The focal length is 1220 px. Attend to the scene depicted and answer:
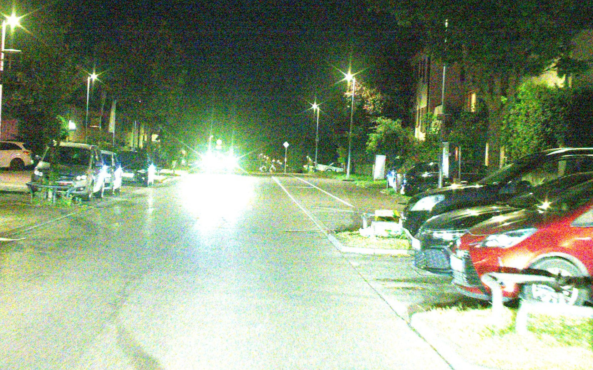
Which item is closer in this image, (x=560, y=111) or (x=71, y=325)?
(x=71, y=325)

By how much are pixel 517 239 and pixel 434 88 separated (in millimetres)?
61025

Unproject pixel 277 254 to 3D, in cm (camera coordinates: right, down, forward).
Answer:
(-29, 108, 1894)

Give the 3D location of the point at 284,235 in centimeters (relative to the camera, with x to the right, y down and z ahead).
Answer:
(-24, 96, 2348)

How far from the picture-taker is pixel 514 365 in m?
8.37

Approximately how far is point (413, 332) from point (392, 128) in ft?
202

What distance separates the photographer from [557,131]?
114 ft

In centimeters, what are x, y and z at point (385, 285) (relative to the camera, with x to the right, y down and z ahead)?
(107, 120, 1472)

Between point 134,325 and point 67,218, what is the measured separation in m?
15.7

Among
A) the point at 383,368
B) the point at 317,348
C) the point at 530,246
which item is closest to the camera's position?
the point at 383,368

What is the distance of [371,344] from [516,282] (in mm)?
1519

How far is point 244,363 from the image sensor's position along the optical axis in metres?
9.04

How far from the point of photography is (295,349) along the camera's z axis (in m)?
9.70

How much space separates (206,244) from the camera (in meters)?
20.5

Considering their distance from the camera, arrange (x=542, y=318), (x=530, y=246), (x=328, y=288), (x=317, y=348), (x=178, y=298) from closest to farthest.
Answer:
(x=317, y=348) → (x=542, y=318) → (x=530, y=246) → (x=178, y=298) → (x=328, y=288)

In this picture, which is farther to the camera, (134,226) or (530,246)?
(134,226)

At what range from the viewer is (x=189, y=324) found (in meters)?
11.0

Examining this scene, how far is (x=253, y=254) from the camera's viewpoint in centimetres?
1895

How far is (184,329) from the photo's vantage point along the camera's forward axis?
10.7 m

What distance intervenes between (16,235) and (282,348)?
12194 mm

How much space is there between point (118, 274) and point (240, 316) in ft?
12.7

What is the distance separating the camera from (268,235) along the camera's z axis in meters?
23.5

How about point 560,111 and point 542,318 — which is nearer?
point 542,318
